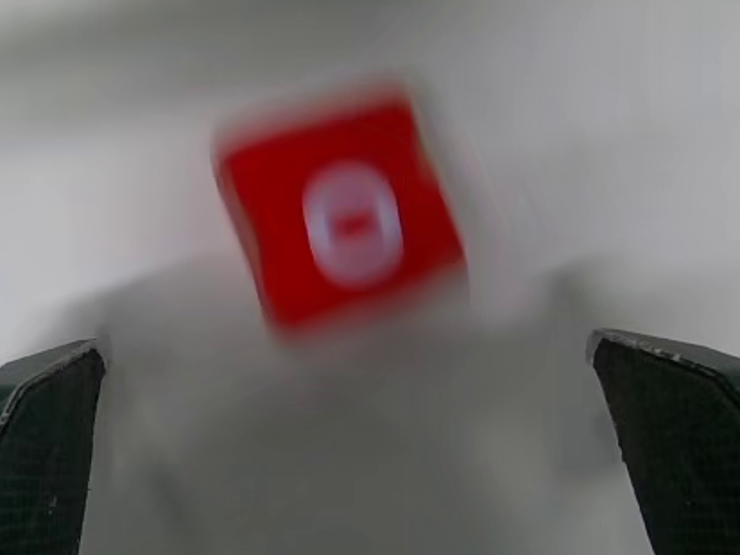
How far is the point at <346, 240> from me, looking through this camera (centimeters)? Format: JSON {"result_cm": 11.2}
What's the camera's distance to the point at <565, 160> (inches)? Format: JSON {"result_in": 5.7}
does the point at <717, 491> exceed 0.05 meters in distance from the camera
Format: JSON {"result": true}
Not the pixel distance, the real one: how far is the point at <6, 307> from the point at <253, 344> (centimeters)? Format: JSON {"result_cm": 4.2}
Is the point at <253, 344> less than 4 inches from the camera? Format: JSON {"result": false}
